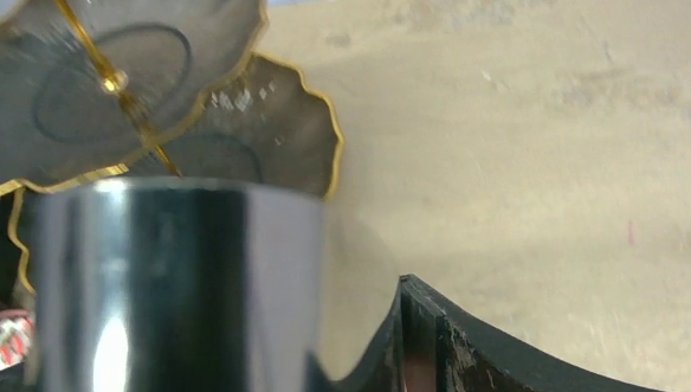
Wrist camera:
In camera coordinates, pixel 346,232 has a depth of 34.9 centimetres.
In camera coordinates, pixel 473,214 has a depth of 34.3 centimetres.
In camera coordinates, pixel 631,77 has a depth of 39.2 centimetres.
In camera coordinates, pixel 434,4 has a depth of 47.8 centimetres.
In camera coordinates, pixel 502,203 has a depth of 34.5 centimetres.
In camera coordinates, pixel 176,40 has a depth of 30.4 centimetres.
